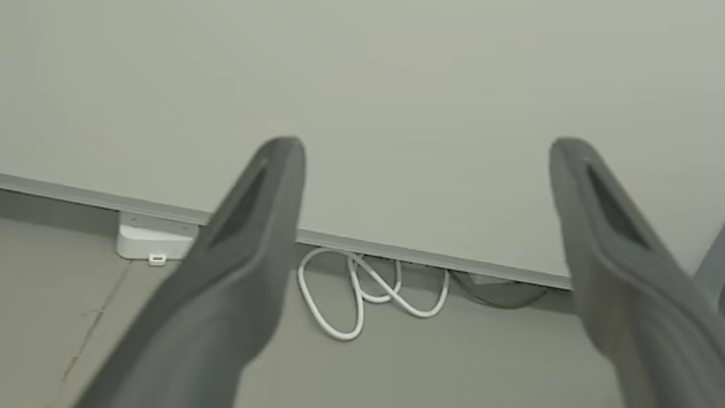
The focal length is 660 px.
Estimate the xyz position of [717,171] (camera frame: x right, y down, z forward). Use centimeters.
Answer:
(43.7, -3.6, 76.4)

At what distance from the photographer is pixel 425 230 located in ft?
2.721

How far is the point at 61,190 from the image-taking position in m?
0.814

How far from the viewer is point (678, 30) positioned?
25.97 inches

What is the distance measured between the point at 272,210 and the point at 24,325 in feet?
2.431

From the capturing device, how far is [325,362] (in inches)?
30.93

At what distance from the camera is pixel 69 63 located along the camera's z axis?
28.30 inches

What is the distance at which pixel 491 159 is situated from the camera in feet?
2.512

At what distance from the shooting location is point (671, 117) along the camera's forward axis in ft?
2.371

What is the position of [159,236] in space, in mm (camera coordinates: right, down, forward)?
(-241, 36, 850)

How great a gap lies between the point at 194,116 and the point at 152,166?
85 millimetres

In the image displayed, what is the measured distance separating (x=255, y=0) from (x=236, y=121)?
14.4cm

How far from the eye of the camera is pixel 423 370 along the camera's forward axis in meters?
0.802

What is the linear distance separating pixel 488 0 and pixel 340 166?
0.847ft

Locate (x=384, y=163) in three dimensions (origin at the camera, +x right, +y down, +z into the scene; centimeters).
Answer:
(2.8, -4.8, 77.4)

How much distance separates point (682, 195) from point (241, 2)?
571 mm

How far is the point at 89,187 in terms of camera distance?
2.658ft

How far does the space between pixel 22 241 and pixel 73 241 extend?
0.054m
